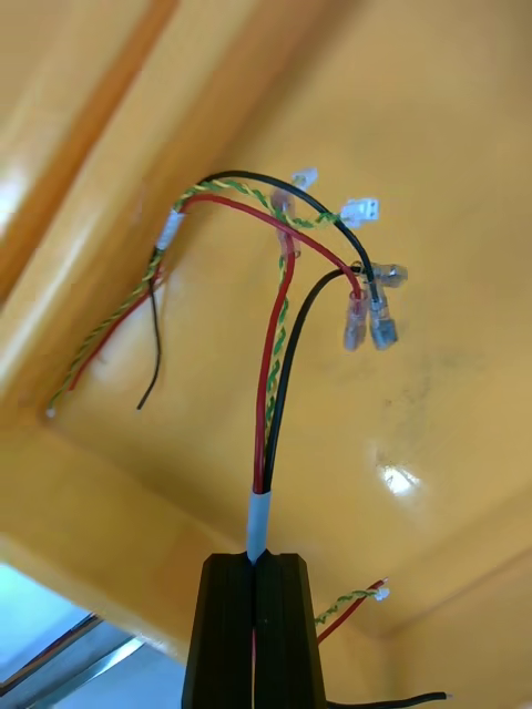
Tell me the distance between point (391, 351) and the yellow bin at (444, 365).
2.6cm
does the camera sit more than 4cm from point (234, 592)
yes
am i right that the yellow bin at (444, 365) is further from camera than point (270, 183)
yes
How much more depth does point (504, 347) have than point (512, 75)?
4.2cm
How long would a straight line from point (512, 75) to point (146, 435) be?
22.5cm
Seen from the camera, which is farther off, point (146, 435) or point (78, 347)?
point (146, 435)
